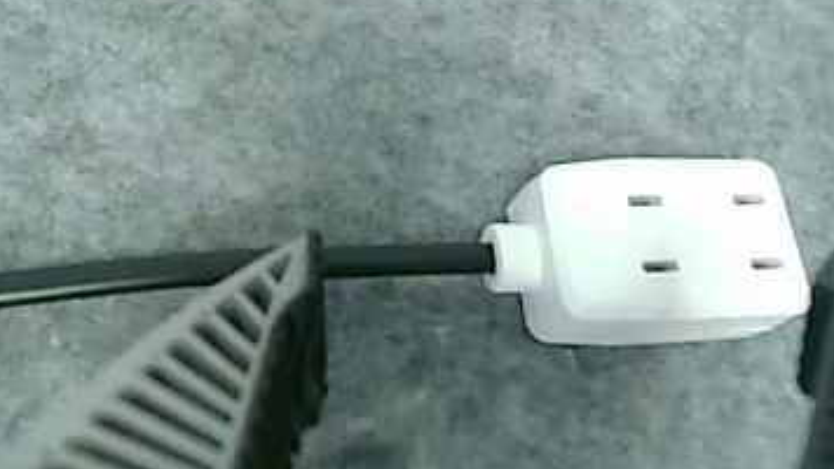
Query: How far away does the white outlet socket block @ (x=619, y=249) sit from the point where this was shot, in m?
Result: about 0.177 meters
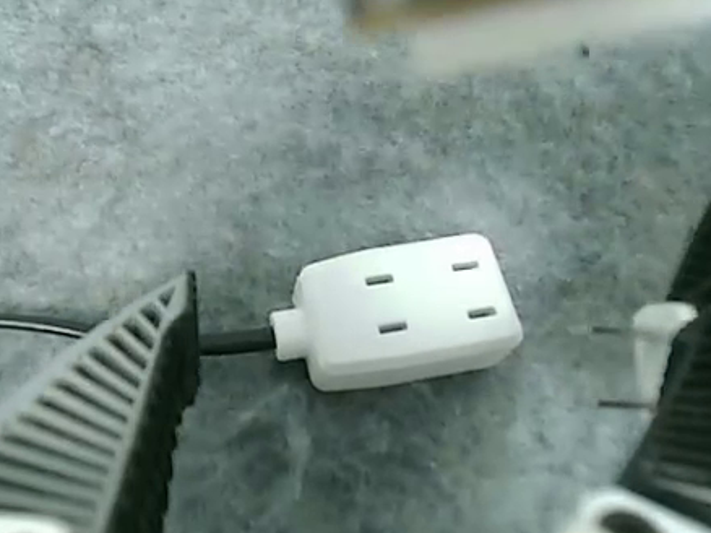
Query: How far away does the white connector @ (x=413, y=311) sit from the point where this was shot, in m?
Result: about 0.169 meters
